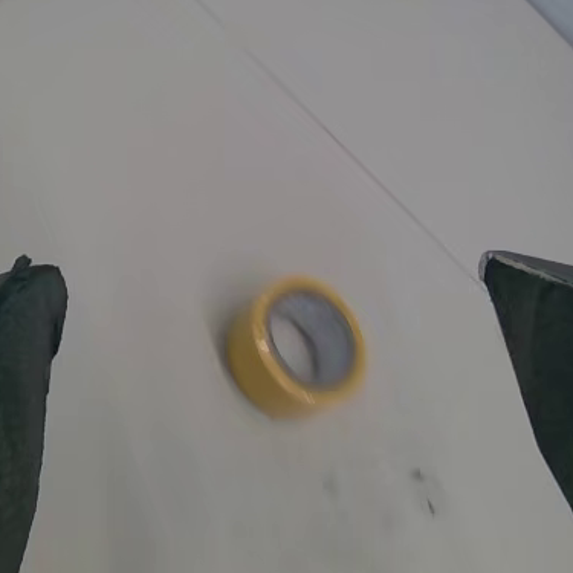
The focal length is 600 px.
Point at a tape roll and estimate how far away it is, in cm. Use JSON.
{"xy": [301, 303], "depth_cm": 21.3}
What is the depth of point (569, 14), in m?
0.61
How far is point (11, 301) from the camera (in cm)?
7.7
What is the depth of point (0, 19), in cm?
22.2
